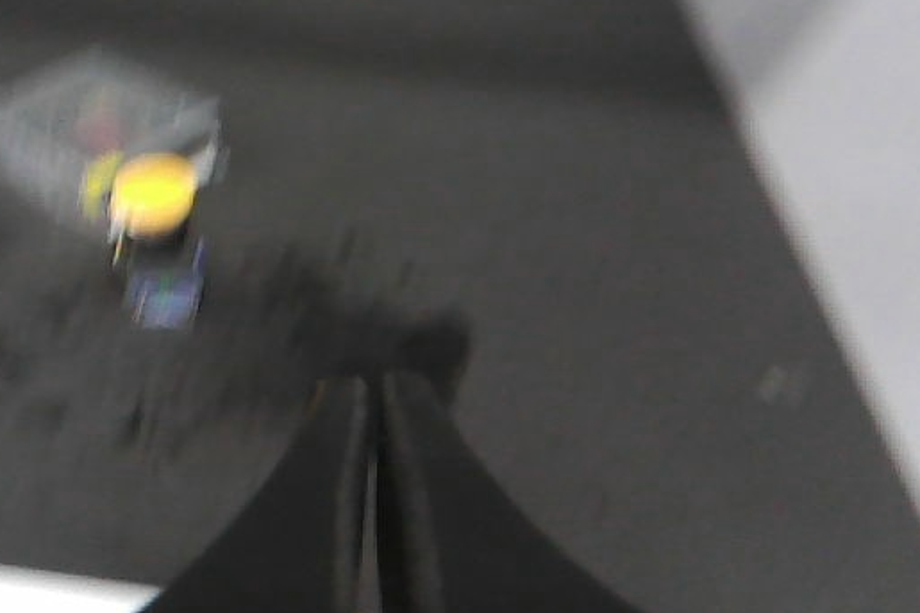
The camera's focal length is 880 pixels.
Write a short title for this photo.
Gripper over a dark surface
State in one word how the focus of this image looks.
Blurry
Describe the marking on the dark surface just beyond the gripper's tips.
Blurry, darker smudge-like patches
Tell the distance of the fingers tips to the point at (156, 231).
12.3 inches
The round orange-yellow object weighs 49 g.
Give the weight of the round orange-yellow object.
49 g
